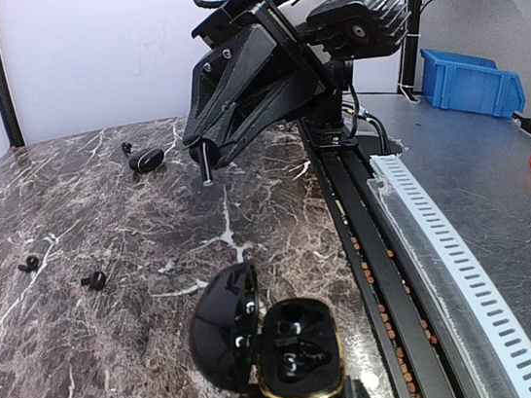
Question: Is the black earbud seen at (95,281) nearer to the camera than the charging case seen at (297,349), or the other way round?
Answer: The charging case.

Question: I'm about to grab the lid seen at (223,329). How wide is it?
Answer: 1.8 cm.

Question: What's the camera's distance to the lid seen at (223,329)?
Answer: 8.4 cm.

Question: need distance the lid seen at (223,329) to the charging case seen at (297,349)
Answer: 2.1 cm.

